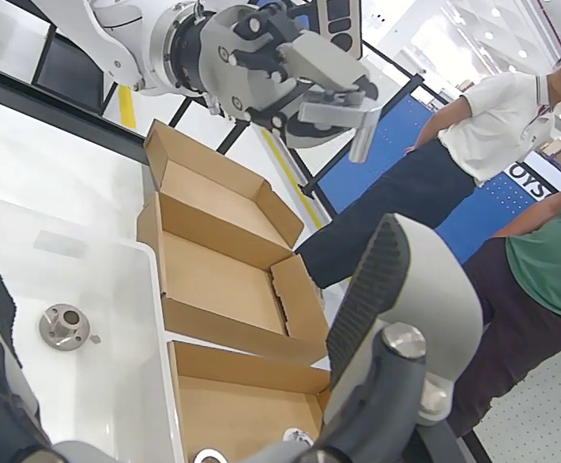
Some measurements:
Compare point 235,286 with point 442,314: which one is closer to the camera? point 442,314
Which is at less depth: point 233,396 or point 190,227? point 233,396
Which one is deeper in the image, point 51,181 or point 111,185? point 111,185
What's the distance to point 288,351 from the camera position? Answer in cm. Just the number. 56.7
